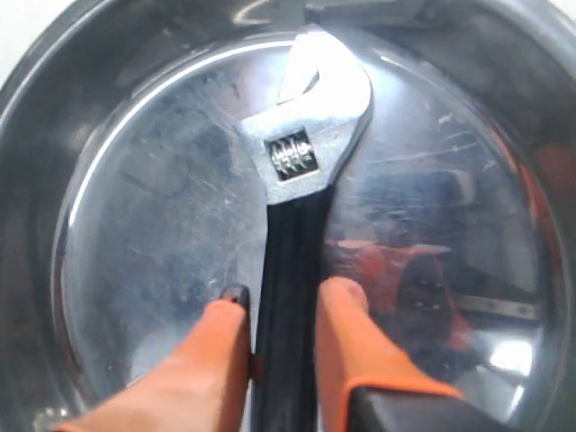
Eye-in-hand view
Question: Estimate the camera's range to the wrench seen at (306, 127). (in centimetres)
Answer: 15.9 centimetres from the camera.

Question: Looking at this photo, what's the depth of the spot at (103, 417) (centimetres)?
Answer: 6.0 centimetres from the camera.

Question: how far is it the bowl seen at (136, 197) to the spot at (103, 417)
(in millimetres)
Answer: Around 133 millimetres, point to point.

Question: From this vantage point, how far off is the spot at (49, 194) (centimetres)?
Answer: 18.3 centimetres.

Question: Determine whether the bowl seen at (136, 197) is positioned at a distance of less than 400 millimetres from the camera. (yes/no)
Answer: Yes

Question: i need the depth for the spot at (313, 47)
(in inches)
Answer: Close to 6.3 inches.

